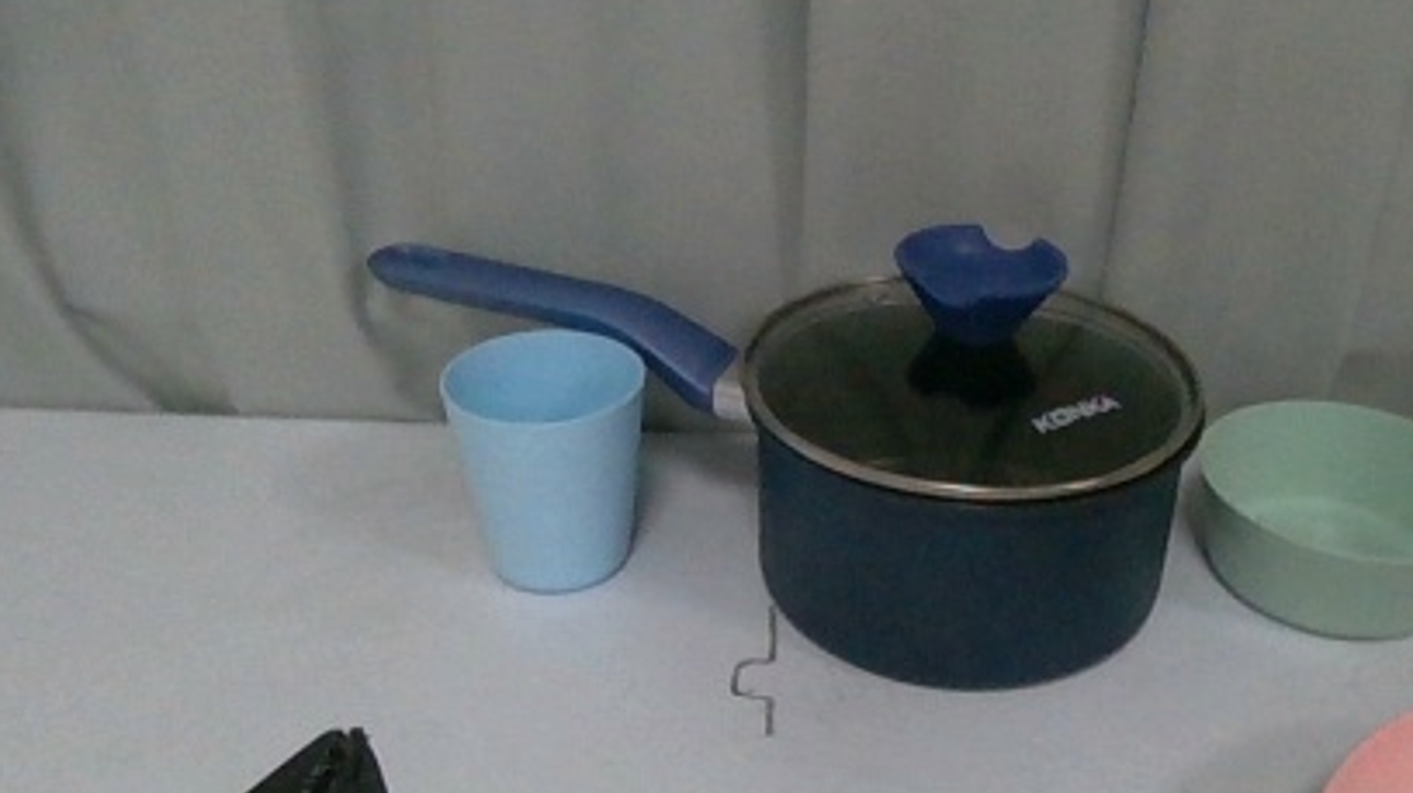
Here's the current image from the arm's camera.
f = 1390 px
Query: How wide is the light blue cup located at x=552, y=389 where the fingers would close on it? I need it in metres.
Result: 0.064m
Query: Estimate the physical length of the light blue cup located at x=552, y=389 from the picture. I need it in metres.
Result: 0.104m
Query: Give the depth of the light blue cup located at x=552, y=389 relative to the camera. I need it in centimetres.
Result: 56.1cm
